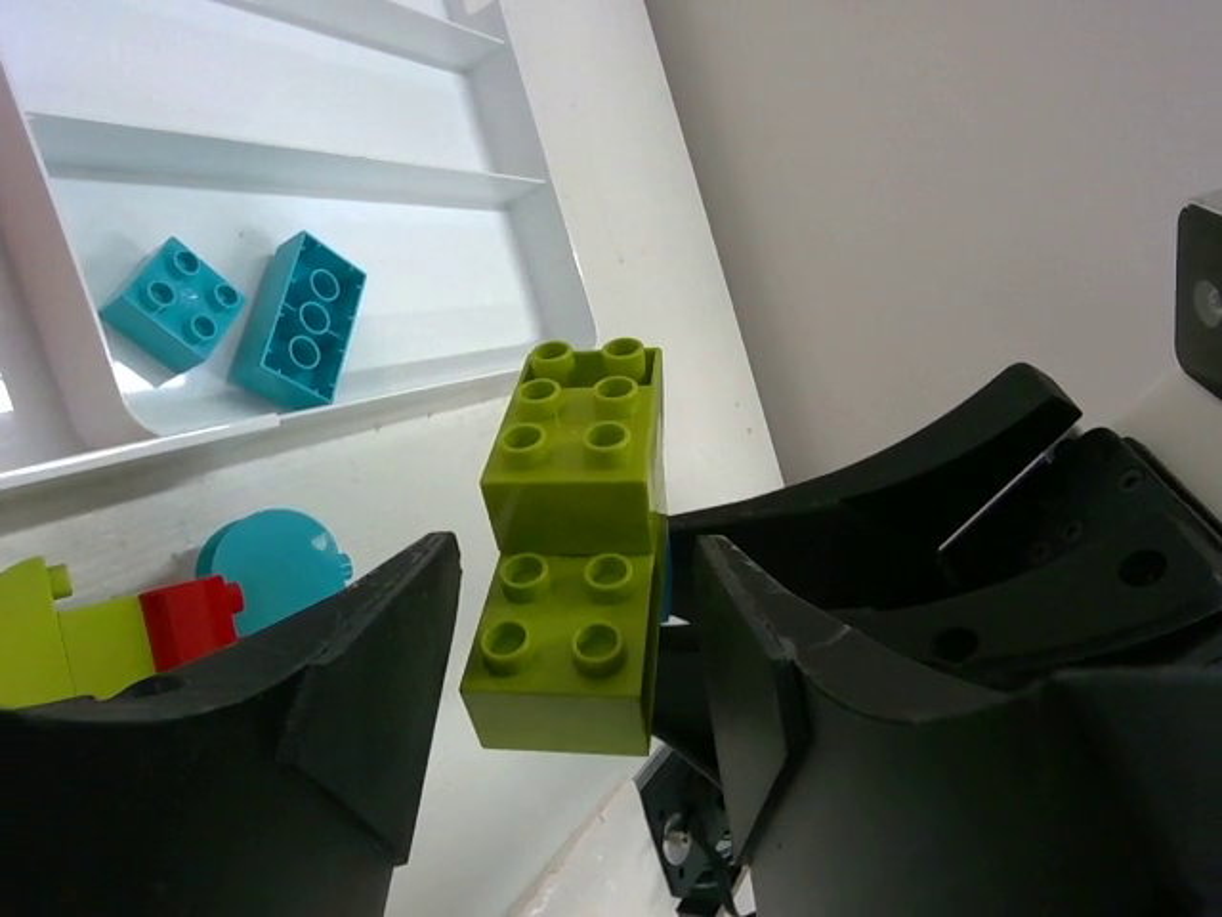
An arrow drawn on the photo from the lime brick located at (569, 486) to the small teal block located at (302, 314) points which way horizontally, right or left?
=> left
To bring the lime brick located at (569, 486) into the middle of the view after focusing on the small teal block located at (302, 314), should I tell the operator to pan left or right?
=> right
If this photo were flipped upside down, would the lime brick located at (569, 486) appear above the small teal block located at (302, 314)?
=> yes
